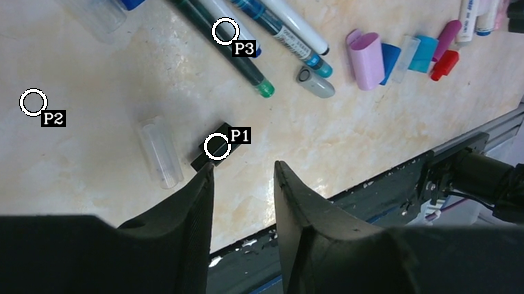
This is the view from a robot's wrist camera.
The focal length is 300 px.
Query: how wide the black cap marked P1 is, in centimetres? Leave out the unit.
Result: 1.6
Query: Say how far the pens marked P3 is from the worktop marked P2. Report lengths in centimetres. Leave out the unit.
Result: 9.2
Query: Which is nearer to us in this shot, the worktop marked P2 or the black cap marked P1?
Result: worktop
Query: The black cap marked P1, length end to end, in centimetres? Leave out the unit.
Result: 3.3
